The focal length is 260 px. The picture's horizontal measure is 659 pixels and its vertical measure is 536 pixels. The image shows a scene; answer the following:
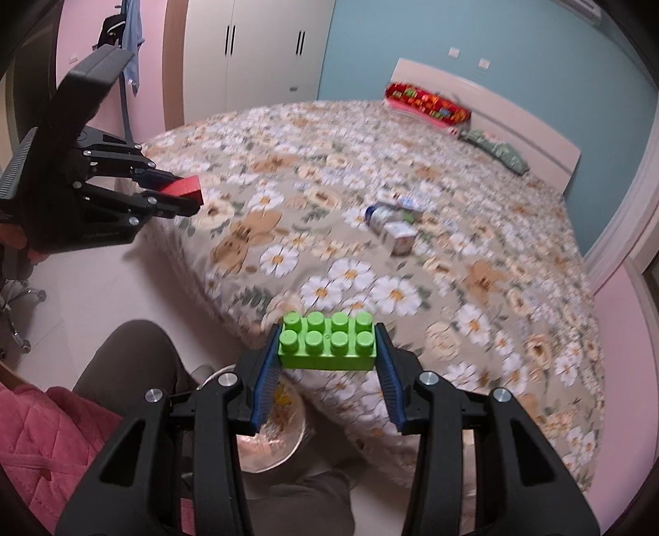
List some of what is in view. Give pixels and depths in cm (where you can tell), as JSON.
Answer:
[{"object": "pale floor", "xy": [123, 280], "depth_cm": 90.6}, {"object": "bed", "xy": [413, 264], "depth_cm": 46.7}, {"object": "white wardrobe", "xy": [256, 53]}]

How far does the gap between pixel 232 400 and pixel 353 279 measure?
35.6 cm

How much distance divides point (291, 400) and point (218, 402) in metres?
0.599

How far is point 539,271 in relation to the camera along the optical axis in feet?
1.858

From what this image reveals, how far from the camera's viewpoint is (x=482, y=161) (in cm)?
125.3

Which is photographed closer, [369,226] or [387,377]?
[387,377]

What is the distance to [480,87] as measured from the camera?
1.423 m

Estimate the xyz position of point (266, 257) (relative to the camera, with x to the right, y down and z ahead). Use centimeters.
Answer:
(-10.7, -1.8, 42.5)

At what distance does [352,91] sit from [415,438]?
9.409 feet

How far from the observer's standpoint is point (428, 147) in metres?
1.137

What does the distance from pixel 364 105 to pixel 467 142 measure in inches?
32.20

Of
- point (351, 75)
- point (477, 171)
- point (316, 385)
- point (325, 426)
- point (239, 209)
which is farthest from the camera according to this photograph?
point (351, 75)

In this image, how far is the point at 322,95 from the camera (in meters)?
2.470

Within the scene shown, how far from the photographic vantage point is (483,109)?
1513 mm

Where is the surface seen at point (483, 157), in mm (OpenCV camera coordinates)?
(1023, -729, 1342)

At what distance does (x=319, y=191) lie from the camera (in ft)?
1.943

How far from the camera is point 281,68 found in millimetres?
1903

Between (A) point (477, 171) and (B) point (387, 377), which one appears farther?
(A) point (477, 171)
